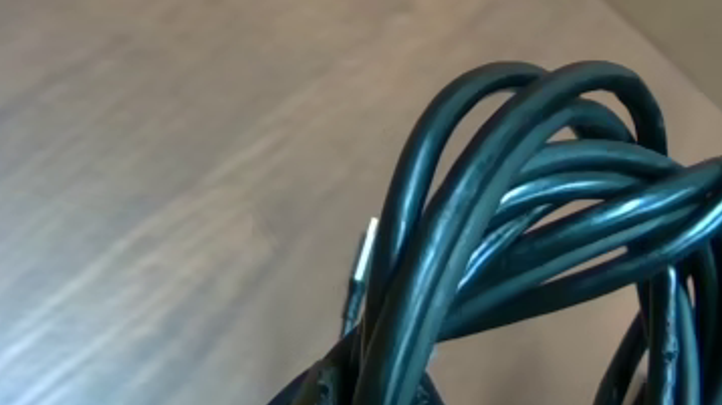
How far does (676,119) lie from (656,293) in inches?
27.12

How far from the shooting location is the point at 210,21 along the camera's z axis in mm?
516

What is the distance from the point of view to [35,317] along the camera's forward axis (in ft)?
1.243

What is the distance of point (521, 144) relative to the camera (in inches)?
3.60

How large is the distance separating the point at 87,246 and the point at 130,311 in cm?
4.8

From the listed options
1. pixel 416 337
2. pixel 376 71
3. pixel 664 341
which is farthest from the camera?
pixel 376 71

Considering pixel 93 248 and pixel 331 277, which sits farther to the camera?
pixel 331 277

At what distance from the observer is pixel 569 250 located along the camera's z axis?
0.098 m

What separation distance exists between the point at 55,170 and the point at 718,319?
0.397 m

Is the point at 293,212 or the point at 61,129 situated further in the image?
the point at 293,212

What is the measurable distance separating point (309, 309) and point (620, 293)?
0.291 m

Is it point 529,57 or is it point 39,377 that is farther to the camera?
point 529,57

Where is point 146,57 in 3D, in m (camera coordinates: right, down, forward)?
(-0.156, -0.106, 0.478)

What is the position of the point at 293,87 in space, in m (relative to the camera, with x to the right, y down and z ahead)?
(-0.053, -0.092, 0.521)

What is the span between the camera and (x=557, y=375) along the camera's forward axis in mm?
509

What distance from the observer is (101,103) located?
0.449m

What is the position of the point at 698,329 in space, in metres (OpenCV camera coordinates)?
(0.062, 0.023, 0.119)

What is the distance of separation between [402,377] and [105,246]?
365mm

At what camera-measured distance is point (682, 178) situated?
0.105m

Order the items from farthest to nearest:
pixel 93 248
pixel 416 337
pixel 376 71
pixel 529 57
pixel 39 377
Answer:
1. pixel 529 57
2. pixel 376 71
3. pixel 93 248
4. pixel 39 377
5. pixel 416 337

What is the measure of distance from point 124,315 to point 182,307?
0.113 feet

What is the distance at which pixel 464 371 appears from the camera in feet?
1.566

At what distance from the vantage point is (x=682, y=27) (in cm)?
73.8
